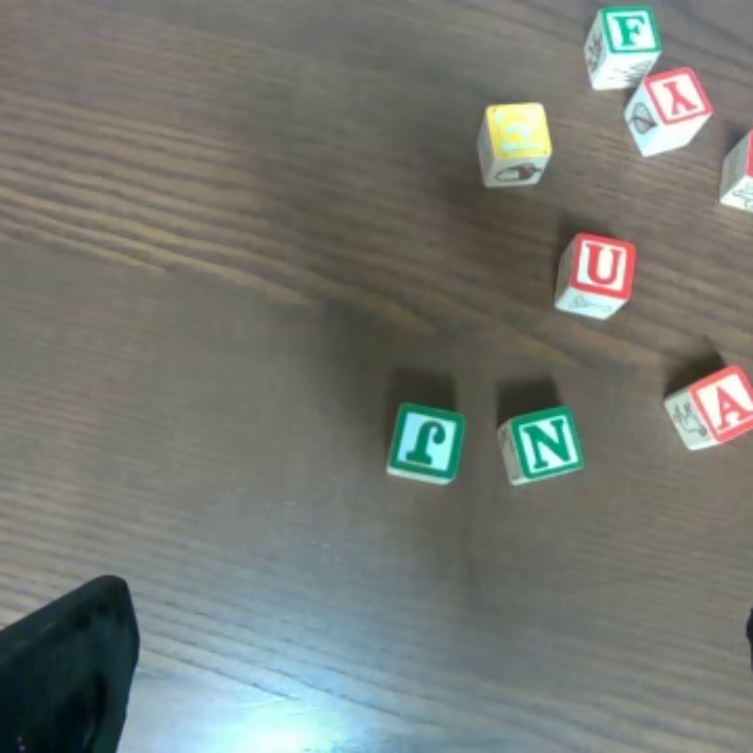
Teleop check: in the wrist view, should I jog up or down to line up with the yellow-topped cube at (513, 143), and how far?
Jog 1.1 inches up.
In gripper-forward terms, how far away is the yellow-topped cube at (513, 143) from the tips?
Close to 11.5 inches.
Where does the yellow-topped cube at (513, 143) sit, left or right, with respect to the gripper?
For the yellow-topped cube at (513, 143), it's right.
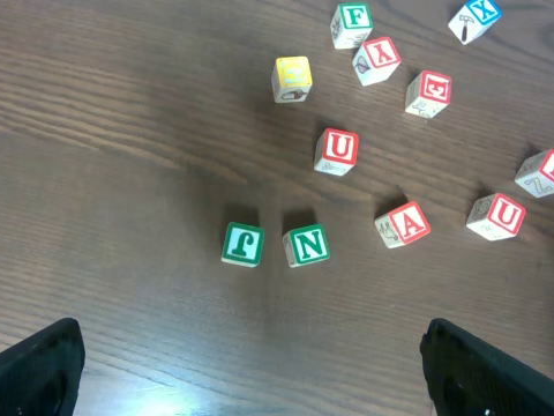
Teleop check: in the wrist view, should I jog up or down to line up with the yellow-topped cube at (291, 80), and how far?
Jog 1.1 inches up.
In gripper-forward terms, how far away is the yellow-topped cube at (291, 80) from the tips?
Close to 11.3 inches.
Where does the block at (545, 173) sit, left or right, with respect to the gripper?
For the block at (545, 173), it's right.
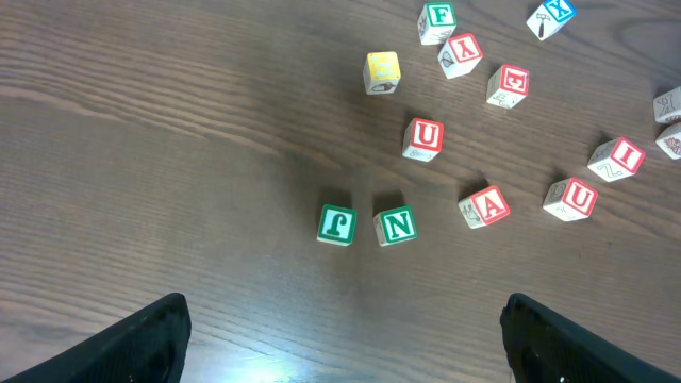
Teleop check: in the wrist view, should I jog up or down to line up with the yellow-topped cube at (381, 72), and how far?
Jog 1.1 inches up.
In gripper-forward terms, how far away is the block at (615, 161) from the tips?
Close to 10.0 inches.
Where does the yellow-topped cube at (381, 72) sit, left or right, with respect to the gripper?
For the yellow-topped cube at (381, 72), it's right.
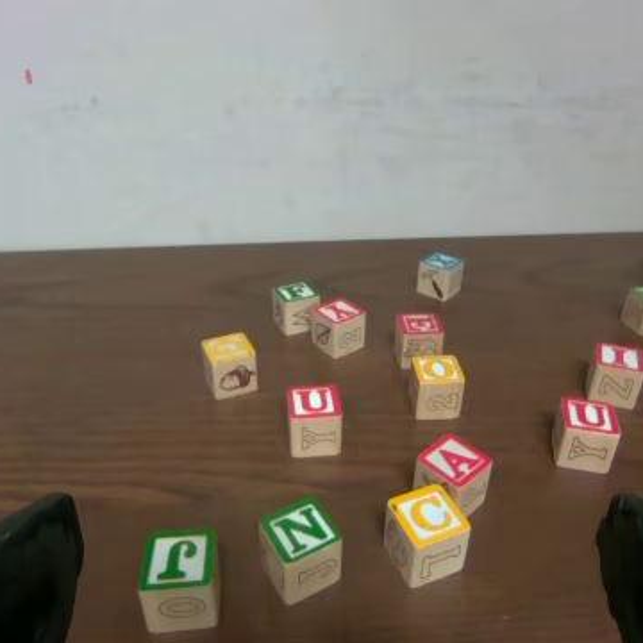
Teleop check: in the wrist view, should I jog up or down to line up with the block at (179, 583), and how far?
Jog 5.1 inches down.
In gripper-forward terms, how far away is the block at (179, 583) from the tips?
Close to 3.8 inches.
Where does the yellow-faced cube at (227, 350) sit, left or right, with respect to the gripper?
For the yellow-faced cube at (227, 350), it's left.
